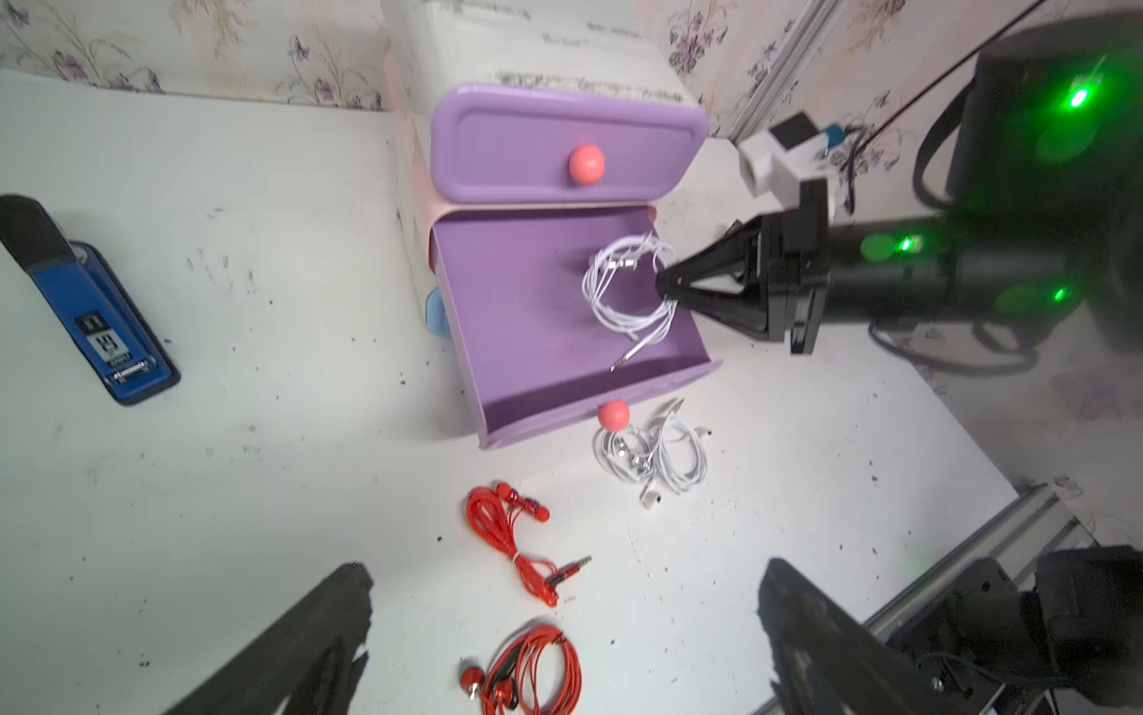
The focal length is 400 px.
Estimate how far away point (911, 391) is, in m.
0.566
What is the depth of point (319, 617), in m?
0.076
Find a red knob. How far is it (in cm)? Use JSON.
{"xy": [585, 167], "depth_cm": 26.0}
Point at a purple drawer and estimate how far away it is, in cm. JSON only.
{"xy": [509, 135], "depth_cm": 23.7}
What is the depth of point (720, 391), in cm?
45.8
